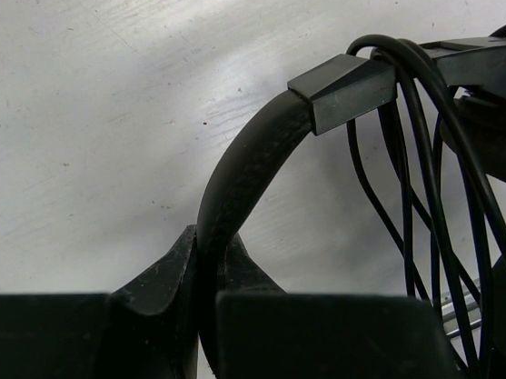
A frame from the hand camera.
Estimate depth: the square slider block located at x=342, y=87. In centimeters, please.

9.2cm

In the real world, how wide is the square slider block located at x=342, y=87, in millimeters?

24mm

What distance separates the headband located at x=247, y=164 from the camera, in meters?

0.099m

